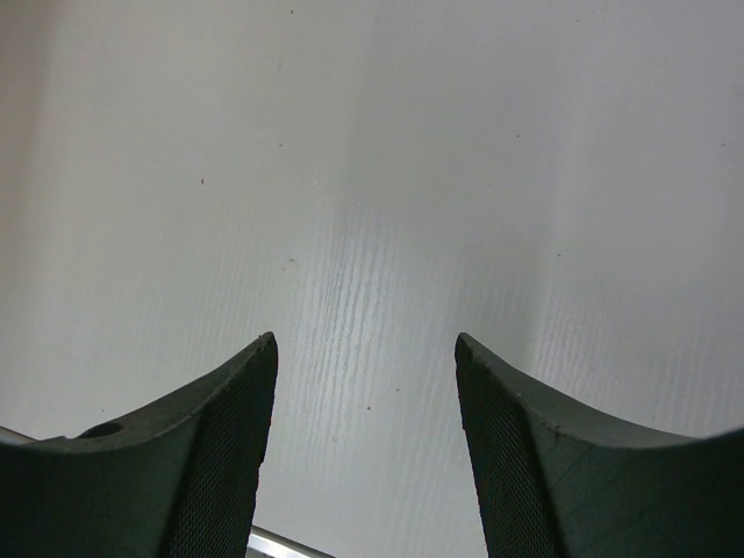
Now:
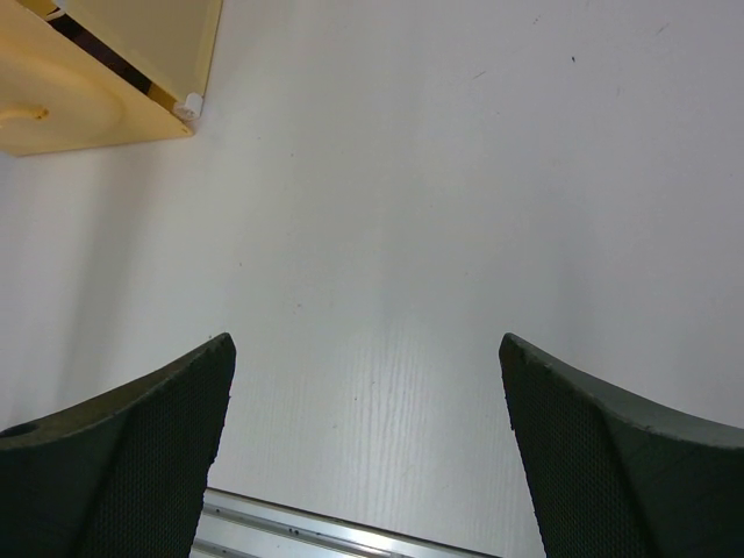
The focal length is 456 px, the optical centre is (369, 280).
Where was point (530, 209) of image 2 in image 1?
[679, 168]
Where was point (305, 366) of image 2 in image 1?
[294, 352]
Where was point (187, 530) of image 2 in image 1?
on the gripper
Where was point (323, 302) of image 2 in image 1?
[328, 263]
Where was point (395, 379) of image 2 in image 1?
[429, 392]
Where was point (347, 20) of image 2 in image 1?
out of view
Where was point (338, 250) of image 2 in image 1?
[357, 185]
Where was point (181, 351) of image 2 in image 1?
[114, 300]
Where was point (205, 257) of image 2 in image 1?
[147, 164]
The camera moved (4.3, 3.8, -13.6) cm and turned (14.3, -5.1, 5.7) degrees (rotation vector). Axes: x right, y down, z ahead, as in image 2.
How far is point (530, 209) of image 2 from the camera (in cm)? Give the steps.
In image 1: (679, 168)
Lens distortion: small
Corrected for the turn = (679, 168) rotated by (-14.3, 5.1, -5.7) degrees = (721, 248)
Disparity in x = 721 - 530 = 191 px
Pixels from centre = 721 - 369 = 352 px
Depth = (focal length × move right - pixels from centre × move ahead) / disparity = (456 × 4.3 - 352 × (-13.6)) / 191 = (1960.8 - (-4787.2)) / 191 = 6748 / 191 = 35.3 cm
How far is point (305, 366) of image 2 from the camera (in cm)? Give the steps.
In image 1: (294, 352)
Lens distortion: small
Corrected for the turn = (294, 352) rotated by (-14.3, 5.1, -5.7) degrees = (345, 480)
Disparity in y = 480 - 366 = 114 px
Pixels from centre = 480 - 280 = 200 px
Depth = (focal length × move down - pixels from centre × move ahead) / disparity = (456 × 3.8 - 200 × (-13.6)) / 114 = (1732.8 - (-2720)) / 114 = 4452.8 / 114 = 39.1 cm
